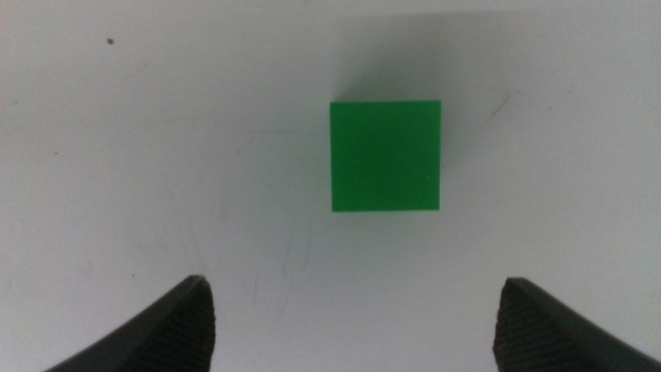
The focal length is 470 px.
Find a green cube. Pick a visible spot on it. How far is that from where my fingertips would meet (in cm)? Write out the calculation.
Where the fingertips would meet: at (352, 314), depth ≈ 11.9 cm
Green cube: at (384, 132), depth ≈ 20.0 cm
Forward = object depth − fingertip depth = 20.0 − 11.9 = 8.1 cm
Right of the fingertips ≈ 1.9 cm
Down from the fingertips ≈ -5.6 cm
Distance = √(forward² + right² + down²) = √(8.1² + 1.9² + (-5.6)²) = 10.0 cm
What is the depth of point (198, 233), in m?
0.257
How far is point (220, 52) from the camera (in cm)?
24.5
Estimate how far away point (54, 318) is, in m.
0.263
